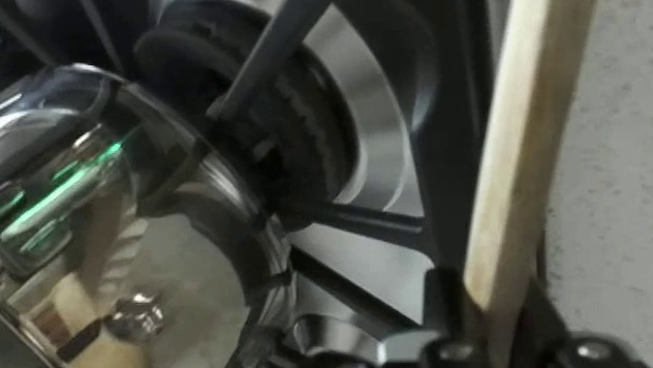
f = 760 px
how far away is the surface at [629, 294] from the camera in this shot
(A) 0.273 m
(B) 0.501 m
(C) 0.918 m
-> A
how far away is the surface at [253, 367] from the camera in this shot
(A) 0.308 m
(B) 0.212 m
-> A
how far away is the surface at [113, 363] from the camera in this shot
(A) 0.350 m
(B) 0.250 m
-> B
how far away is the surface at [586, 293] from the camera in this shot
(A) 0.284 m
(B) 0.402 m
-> A
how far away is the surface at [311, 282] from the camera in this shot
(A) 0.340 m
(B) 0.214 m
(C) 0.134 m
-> A
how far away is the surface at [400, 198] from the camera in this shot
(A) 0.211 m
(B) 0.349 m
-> B
